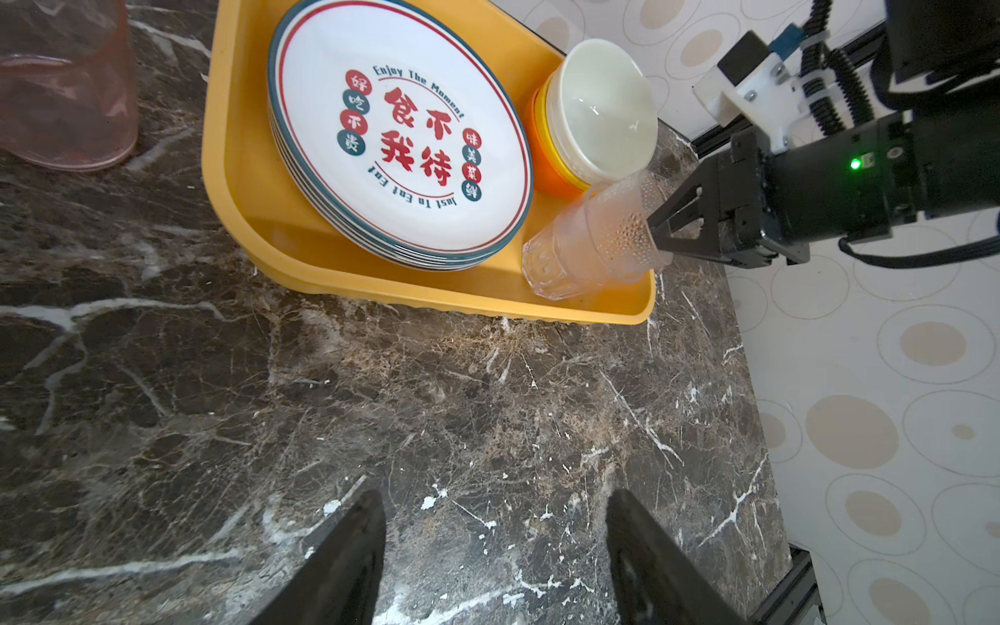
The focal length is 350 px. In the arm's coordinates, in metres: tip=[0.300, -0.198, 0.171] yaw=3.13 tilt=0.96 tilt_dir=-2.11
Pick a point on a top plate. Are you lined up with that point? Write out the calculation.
Top plate: pixel (397, 120)
Spot straight below the gripper: (342, 472)
Error right in the image ≈ 0.002 m
Error up in the image ≈ 0.233 m
Image right, in the arm's axes = (cos(yaw), sin(yaw)) = (cos(3.13), sin(3.13)) = (-1.000, 0.012)
Image up, in the arm's axes = (-sin(yaw), cos(yaw)) = (-0.012, -1.000)
Move = error right × image right + error up × image up = 0.002 × (-1.000, 0.012) + 0.233 × (-0.012, -1.000) = (-0.005, -0.233) m
Goal = tip + move = (0.300, -0.198) + (-0.005, -0.233) = (0.295, -0.431) m
Distance to move = √((-0.005)² + (-0.233)²) = 0.233 m
Lined up (within 0.02 m)? 0.233 ≥ 0.02, so no
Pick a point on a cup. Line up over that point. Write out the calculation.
Cup: pixel (591, 115)
Spot straight below the gripper: (342, 472)
Error right in the image ≈ 0.183 m
Error up in the image ≈ 0.308 m
Image right, in the arm's axes = (cos(yaw), sin(yaw)) = (cos(3.13), sin(3.13)) = (-1.000, 0.012)
Image up, in the arm's axes = (-sin(yaw), cos(yaw)) = (-0.012, -1.000)
Move = error right × image right + error up × image up = 0.183 × (-1.000, 0.012) + 0.308 × (-0.012, -1.000) = (-0.187, -0.306) m
Goal = tip + move = (0.300, -0.198) + (-0.187, -0.306) = (0.113, -0.504) m
Distance to move = √((-0.187)² + (-0.306)²) = 0.359 m
Lined up before moving (within 0.02 m)? 0.359 ≥ 0.02, so no
